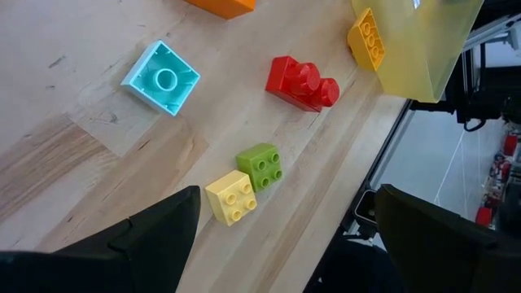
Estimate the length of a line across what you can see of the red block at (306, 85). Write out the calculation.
Physical size ≈ 6.8 cm
Edge pixels: (271, 68), (336, 100)
Apparent size = √((336 - 271)² + (100 - 68)²) = 72 px
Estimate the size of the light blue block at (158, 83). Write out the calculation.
Physical size ≈ 3.3 cm
Edge pixels: (146, 101), (179, 56)
Apparent size = √((179 - 146)² + (101 - 56)²) = 56 px
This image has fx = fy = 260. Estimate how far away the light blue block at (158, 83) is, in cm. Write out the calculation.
Distance from the camera = focal length × physical size / apparent size = 260 × 3.3 / 56 = 15.3 cm
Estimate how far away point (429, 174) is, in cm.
322.2
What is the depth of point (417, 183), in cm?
301.7
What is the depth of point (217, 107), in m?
0.207
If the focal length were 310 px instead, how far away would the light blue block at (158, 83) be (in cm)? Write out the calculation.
Distance from the camera = focal length × physical size / apparent size = 310 × 3.3 / 56 = 18.3 cm
